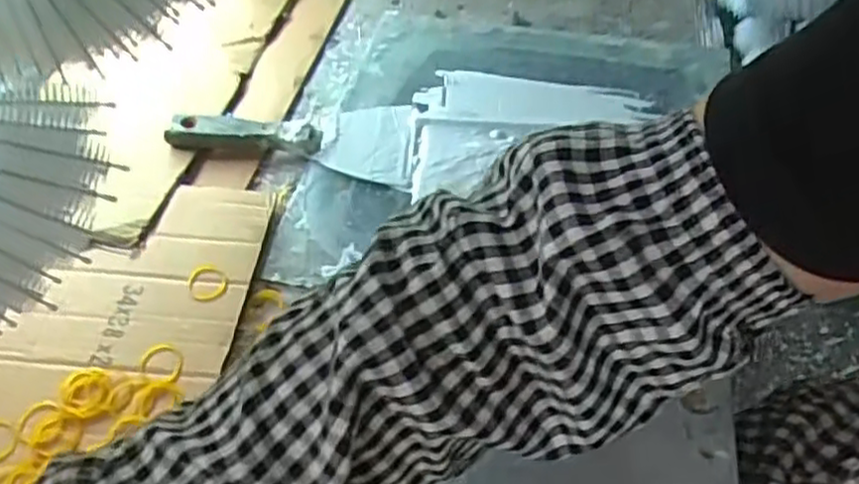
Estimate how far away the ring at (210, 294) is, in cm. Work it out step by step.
Edge pixels: (187, 282), (229, 282)
Physical size parallel to the image plane ~ 3.1 cm
Size in the image = 229 - 187 = 42 px
Focal length ~ 730 px
Depth = focal length * physical size / size in the image = 730 * 3.1 / 42 = 53.9 cm
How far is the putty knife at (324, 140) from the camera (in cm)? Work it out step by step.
Edge pixels: (169, 125), (414, 148)
Physical size parallel to the image plane ~ 21.5 cm
Size in the image = sqrt((414 - 169)**2 + (148 - 125)**2) = 246 px
Depth = focal length * physical size / size in the image = 730 * 21.5 / 246 = 63.8 cm
